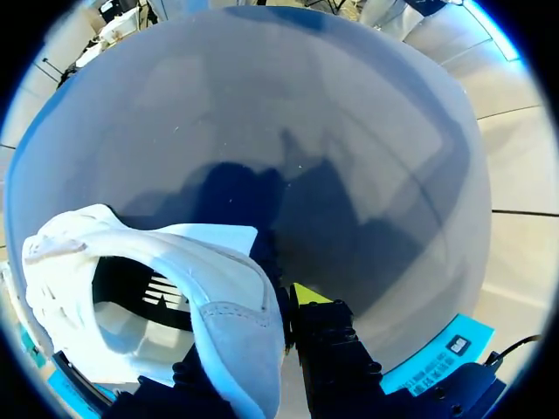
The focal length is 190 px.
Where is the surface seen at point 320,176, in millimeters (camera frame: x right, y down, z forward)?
(37, -32, 158)

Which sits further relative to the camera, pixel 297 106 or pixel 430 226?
pixel 430 226

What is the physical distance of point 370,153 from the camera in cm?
16.7

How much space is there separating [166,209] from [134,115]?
0.357ft

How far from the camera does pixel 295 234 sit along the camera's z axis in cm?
15.6

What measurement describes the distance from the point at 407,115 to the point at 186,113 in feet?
0.866

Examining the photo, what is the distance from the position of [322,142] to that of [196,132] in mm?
113

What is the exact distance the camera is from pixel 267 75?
146 millimetres

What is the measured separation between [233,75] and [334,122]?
0.110 meters

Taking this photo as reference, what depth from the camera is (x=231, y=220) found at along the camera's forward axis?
5.77 inches

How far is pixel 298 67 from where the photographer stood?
15.0 centimetres

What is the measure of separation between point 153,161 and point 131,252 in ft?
0.307

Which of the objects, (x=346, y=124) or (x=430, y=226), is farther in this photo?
(x=430, y=226)

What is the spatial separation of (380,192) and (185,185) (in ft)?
0.608

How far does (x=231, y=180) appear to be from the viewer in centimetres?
14.5

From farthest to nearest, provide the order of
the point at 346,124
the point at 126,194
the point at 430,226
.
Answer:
the point at 430,226 > the point at 346,124 > the point at 126,194

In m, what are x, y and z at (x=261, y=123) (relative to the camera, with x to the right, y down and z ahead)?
(-0.014, -0.079, 0.147)

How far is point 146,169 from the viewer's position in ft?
0.431

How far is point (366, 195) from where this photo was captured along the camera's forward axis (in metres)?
0.167

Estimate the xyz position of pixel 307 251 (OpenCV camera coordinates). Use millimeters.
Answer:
(26, 34, 159)

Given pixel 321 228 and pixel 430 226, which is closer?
pixel 321 228

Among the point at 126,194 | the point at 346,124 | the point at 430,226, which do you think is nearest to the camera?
the point at 126,194

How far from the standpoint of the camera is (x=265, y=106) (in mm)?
147
